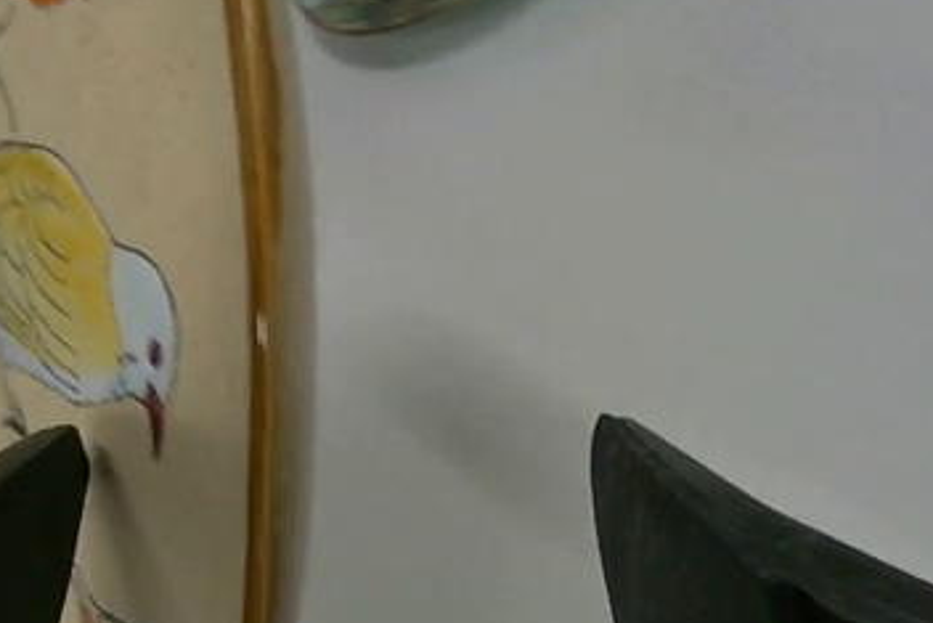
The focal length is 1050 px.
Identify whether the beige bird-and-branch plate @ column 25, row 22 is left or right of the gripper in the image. left
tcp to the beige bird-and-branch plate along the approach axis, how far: roughly 2.2 inches
